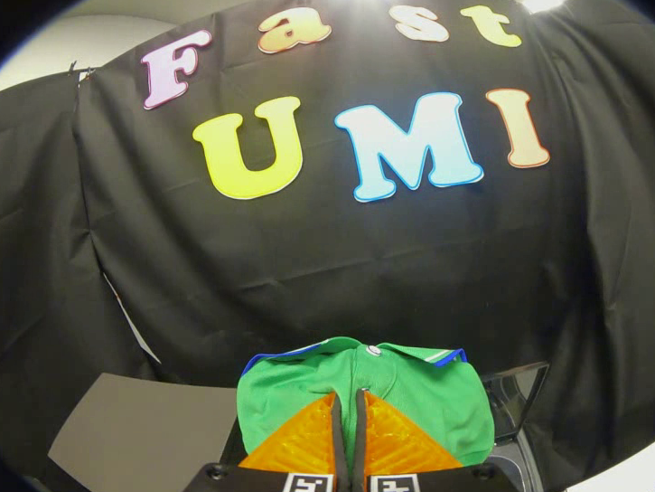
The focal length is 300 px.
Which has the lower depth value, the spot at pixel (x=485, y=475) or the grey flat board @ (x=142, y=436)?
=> The spot at pixel (x=485, y=475).
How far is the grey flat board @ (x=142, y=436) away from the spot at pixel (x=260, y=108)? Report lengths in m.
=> About 0.909 metres.
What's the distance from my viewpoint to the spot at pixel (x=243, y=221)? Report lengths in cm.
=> About 84.4 centimetres.
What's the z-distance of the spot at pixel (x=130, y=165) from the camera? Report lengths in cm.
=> About 76.7 centimetres.
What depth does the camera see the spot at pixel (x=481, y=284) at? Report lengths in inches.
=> About 32.2 inches.
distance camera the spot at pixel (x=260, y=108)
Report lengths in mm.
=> About 772 millimetres.
